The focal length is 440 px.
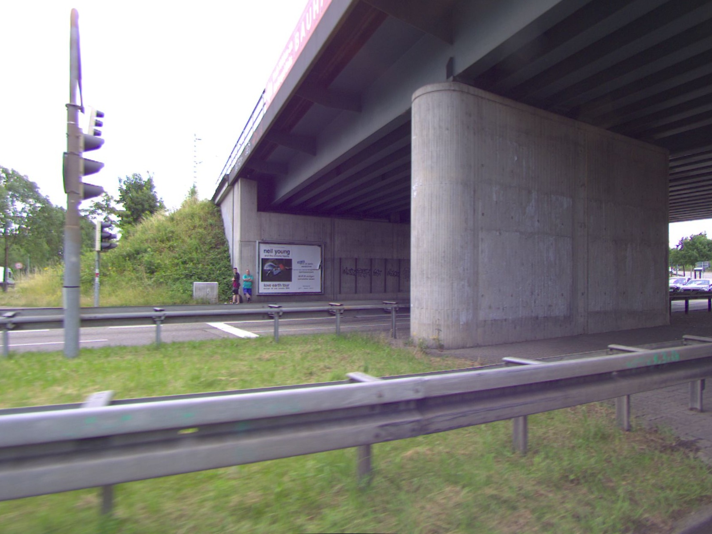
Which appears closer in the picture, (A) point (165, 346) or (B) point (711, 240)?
(A) point (165, 346)

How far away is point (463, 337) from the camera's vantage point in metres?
8.15

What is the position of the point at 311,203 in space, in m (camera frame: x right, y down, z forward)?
(-2.43, -3.36, 23.94)

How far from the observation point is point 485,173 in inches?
333

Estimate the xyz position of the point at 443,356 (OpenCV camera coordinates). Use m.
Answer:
(1.37, 1.34, 6.85)

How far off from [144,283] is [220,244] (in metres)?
5.67

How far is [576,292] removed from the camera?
33.2ft

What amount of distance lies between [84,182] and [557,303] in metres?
9.30

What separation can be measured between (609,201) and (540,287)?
3354 mm

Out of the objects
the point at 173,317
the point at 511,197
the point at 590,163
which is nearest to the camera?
the point at 173,317

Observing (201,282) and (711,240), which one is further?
(711,240)

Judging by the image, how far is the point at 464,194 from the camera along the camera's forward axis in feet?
26.9

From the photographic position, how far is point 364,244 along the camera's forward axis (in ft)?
85.8

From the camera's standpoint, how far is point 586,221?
33.8 ft

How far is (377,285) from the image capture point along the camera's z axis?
26513mm

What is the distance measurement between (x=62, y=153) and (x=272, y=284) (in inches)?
664

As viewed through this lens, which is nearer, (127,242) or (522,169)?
(522,169)

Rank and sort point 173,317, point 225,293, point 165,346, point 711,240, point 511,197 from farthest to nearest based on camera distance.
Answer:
point 711,240 → point 225,293 → point 511,197 → point 173,317 → point 165,346

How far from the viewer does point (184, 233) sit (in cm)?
2686

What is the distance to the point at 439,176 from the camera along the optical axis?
8.08 m

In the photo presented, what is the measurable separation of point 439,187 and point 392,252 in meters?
19.3

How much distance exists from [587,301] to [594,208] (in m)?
2.12

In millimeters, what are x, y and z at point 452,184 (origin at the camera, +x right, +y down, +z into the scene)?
(1762, -1465, 8073)
